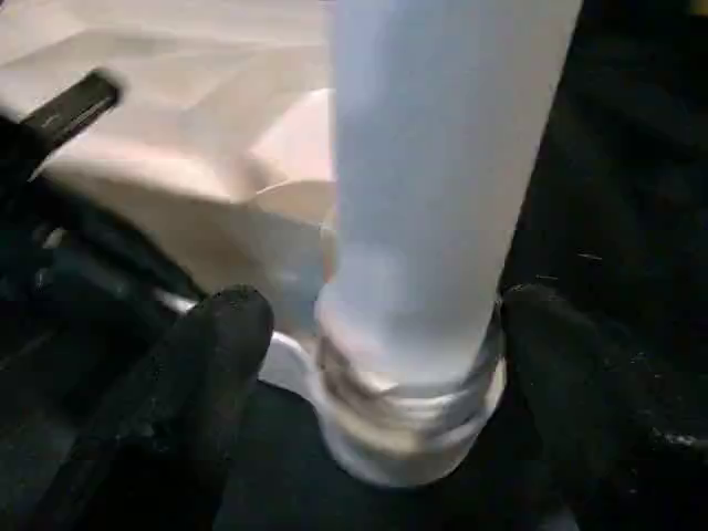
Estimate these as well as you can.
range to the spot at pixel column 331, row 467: 0.17m
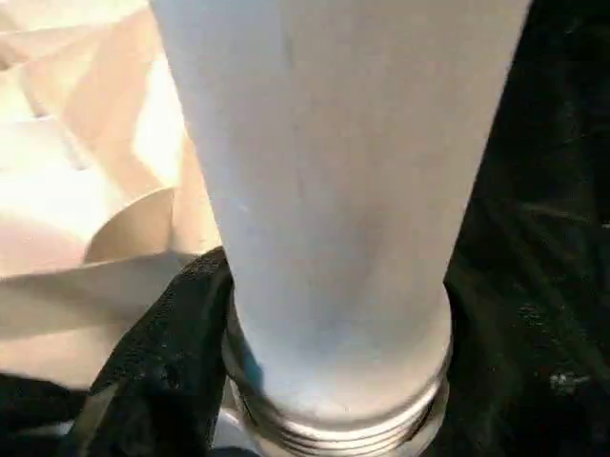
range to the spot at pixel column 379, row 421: 0.08m
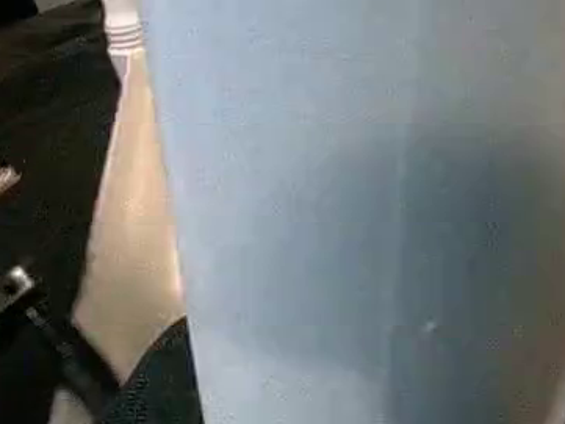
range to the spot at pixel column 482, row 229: 0.05m
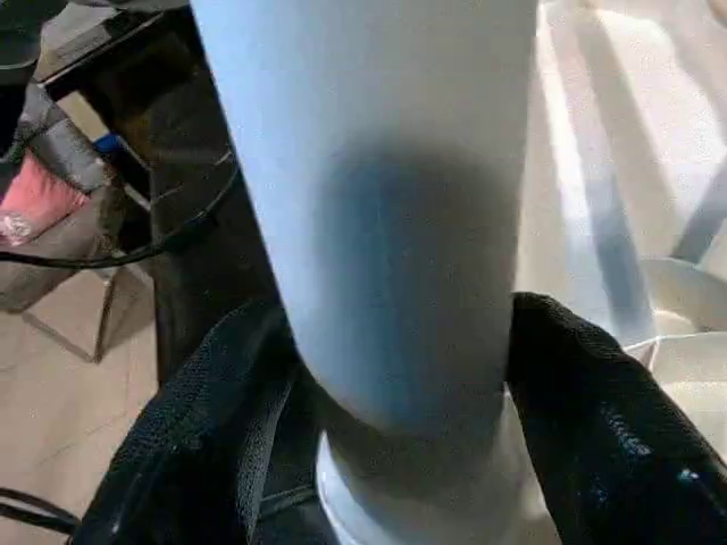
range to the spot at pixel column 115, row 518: 0.05m
